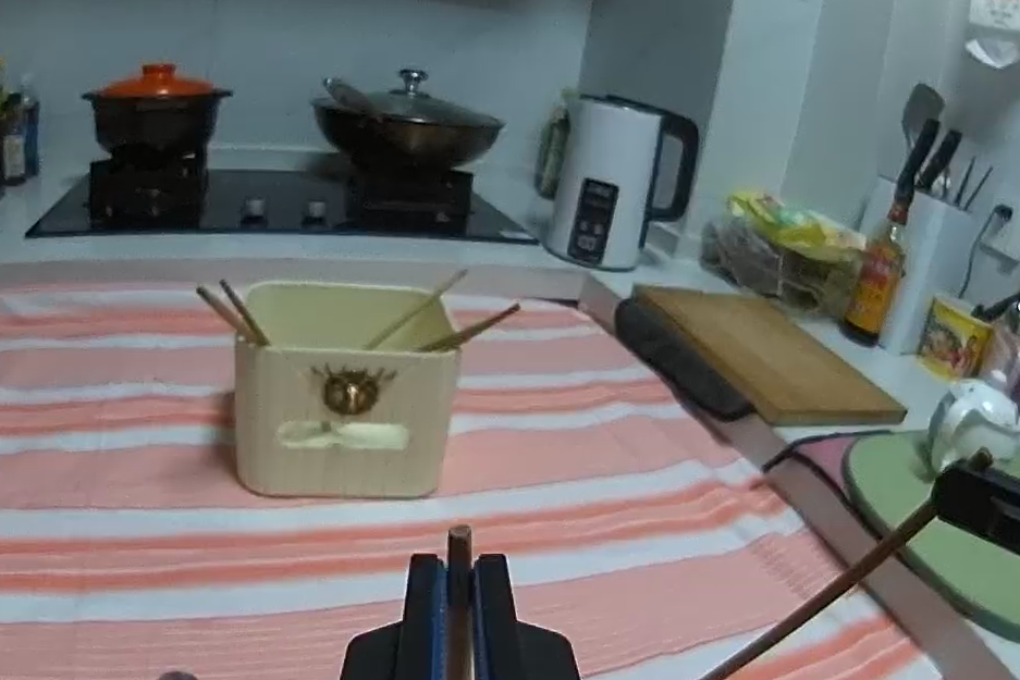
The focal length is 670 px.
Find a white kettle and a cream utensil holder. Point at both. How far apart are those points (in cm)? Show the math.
White kettle: pixel (605, 211), depth ≈ 88.9 cm
Cream utensil holder: pixel (333, 417), depth ≈ 46.6 cm
Gap in the image plane ≈ 40.5 cm
Depth gap = 88.9 - 46.6 = 42.3 cm
Straight-line distance = √(gap in the image plane² + depth gap²) = √(40.5² + 42.3²) = 58.6 cm
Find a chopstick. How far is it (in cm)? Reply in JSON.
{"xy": [920, 516], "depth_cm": 17.9}
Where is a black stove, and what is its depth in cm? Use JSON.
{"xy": [115, 196], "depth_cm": 89.8}
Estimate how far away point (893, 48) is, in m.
0.78
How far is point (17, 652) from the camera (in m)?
0.32
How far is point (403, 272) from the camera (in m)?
0.85
